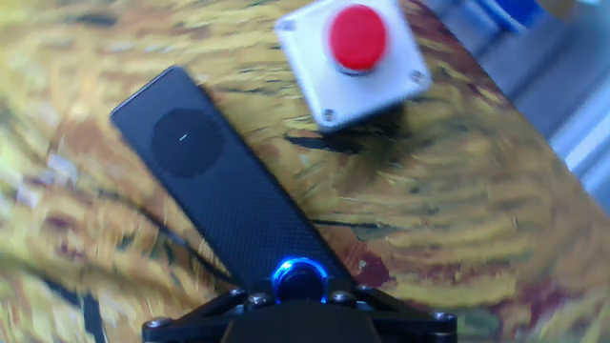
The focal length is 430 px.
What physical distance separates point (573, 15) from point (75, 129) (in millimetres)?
383

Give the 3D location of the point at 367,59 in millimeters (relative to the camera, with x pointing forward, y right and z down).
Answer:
(227, 32, -57)

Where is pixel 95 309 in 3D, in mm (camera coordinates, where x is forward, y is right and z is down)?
(317, -155, 104)

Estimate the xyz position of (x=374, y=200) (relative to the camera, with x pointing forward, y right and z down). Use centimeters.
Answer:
(31.9, 4.9, 2.5)

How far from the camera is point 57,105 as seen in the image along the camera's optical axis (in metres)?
0.321

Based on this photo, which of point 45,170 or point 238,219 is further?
point 45,170

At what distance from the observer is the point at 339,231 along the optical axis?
0.319m

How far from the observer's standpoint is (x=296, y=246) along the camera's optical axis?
266mm

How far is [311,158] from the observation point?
0.321m

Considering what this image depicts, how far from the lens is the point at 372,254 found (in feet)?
1.043

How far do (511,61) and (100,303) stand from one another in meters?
0.353

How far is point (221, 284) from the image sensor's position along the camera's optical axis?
312mm

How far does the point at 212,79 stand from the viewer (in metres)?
0.323

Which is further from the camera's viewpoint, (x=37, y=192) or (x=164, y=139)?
(x=37, y=192)

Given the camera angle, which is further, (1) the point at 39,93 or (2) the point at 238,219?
(1) the point at 39,93

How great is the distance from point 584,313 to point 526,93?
0.168 m

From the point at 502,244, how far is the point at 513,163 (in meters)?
0.060

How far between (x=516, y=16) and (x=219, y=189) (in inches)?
9.51

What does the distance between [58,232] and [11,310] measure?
6.9cm

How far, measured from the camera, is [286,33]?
25.7 cm

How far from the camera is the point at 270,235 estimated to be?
0.873 feet
